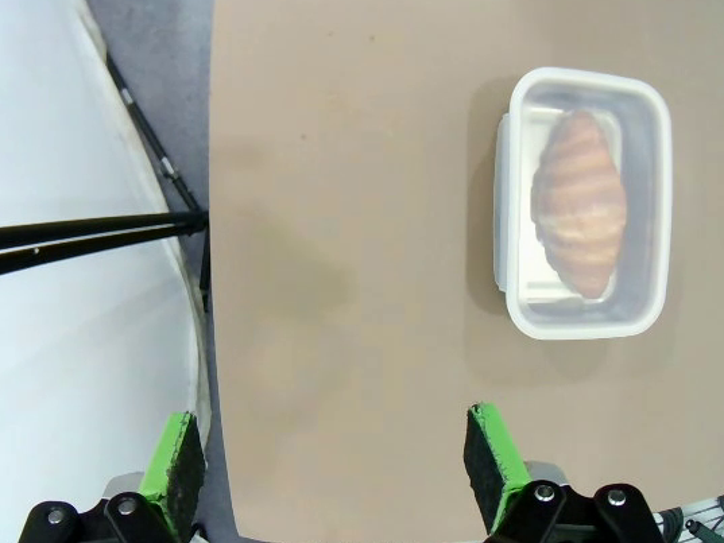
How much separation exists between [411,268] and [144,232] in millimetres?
543

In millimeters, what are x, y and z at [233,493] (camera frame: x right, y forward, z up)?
(-120, 418, -209)

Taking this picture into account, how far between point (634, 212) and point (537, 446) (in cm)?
22.4

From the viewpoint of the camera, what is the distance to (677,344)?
0.391 metres

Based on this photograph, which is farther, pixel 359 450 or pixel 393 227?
pixel 359 450

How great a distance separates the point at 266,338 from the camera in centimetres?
39.3

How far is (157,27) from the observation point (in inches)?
44.31

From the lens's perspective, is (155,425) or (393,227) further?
(155,425)

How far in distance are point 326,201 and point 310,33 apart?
0.449 ft

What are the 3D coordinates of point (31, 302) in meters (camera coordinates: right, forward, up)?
(-0.536, 0.670, -0.045)

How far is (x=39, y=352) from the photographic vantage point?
25.99 inches

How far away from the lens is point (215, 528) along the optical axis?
1.255 meters

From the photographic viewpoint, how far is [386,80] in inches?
14.23

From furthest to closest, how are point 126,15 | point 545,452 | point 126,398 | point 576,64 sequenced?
point 126,15, point 126,398, point 545,452, point 576,64

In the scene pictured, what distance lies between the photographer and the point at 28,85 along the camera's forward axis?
80.9 centimetres

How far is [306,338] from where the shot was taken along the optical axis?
393 millimetres

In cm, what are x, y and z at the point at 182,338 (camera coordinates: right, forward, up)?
(-43.0, 111.4, -16.0)

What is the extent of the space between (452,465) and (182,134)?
107.2 centimetres

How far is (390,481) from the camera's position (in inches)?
16.22

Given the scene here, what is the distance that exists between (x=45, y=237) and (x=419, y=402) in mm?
425

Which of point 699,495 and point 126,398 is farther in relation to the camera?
point 126,398

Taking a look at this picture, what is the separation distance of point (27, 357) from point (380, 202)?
621mm

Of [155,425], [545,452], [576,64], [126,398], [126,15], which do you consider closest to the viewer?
[576,64]
